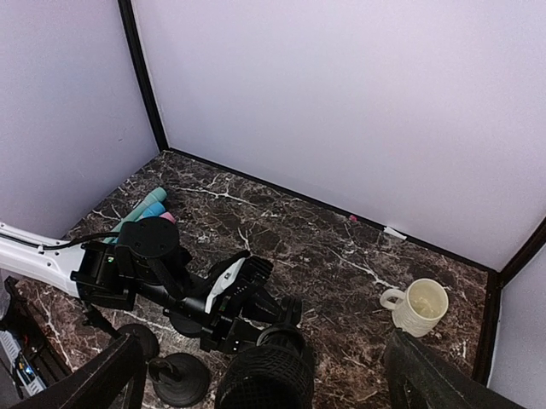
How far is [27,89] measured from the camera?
54.4 cm

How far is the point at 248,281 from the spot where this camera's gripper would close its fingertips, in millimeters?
186

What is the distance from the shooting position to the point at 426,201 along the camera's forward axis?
616 millimetres

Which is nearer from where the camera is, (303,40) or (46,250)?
(46,250)

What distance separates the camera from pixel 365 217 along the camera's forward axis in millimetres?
755

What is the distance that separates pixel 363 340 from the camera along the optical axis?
51.6 cm

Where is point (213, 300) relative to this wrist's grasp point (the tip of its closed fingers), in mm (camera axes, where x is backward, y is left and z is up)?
(-209, 56, -51)

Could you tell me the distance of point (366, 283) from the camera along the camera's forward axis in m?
0.606

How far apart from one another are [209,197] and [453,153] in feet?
2.090

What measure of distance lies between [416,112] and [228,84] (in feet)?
1.525

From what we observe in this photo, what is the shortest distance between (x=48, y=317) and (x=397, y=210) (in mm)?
922

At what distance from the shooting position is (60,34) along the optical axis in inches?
21.89

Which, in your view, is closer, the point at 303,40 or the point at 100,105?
the point at 303,40

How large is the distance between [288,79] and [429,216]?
46.3 centimetres

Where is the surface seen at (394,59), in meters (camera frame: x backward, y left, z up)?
(-0.458, -0.239, 0.269)

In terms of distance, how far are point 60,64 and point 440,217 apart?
106.6cm

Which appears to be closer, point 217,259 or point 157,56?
point 217,259

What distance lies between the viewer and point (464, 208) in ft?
1.848

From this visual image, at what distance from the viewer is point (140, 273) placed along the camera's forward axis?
315 mm

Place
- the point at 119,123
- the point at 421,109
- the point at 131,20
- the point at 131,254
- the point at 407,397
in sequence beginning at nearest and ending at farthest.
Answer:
the point at 407,397 → the point at 131,254 → the point at 421,109 → the point at 131,20 → the point at 119,123

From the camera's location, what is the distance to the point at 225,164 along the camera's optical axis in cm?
93.8

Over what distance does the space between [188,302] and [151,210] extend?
482 millimetres

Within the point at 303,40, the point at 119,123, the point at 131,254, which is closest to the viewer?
the point at 131,254

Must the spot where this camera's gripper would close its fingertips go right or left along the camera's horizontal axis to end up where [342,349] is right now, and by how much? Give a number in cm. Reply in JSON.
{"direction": "right", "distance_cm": 14.9}

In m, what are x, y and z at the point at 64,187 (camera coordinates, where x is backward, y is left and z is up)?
(-0.755, 0.619, 0.056)

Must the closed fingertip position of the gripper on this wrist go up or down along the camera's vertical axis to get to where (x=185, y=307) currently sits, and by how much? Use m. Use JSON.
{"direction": "down", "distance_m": 0.070}

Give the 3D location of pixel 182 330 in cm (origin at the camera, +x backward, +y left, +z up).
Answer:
(-53.8, 16.6, -25.2)
